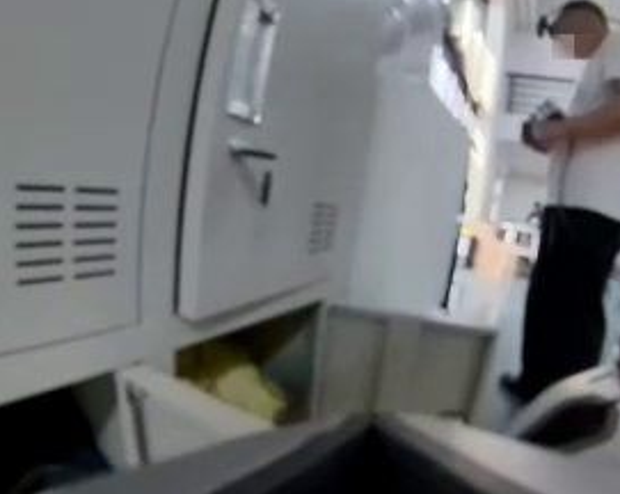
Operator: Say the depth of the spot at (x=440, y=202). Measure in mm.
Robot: 706 mm
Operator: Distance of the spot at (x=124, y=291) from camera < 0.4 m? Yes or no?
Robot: Yes
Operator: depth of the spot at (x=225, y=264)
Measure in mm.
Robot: 301 mm
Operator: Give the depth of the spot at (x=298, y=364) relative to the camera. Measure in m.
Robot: 0.574 m
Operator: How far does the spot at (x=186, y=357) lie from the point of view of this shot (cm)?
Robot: 52.7 cm
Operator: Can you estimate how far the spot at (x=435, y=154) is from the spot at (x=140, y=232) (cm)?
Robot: 54.5 cm
